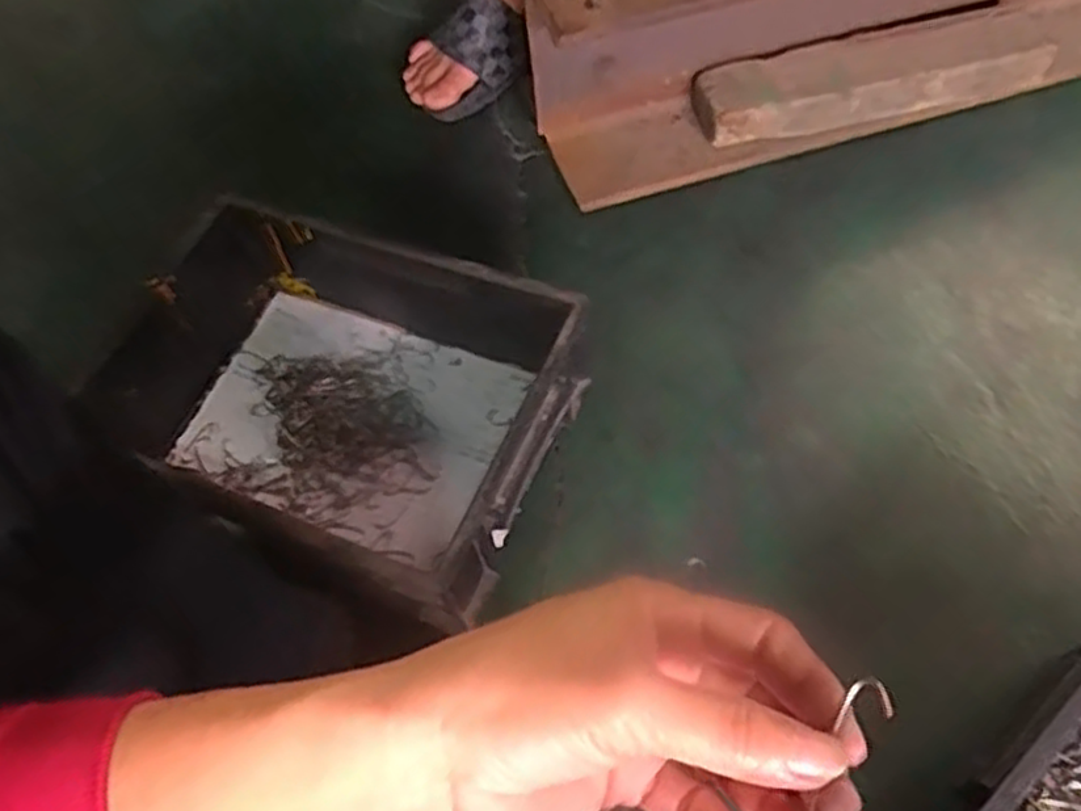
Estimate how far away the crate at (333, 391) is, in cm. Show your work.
Edges: (148, 282), (542, 460)
Real size: about 34.4 cm
Size in the image = sqrt((542 - 148)^2 + (460 - 282)^2) = 432 px
Focal length: about 890 px
Depth = focal length * real size / size in the image = 890 * 34.4 / 432 = 70.9 cm
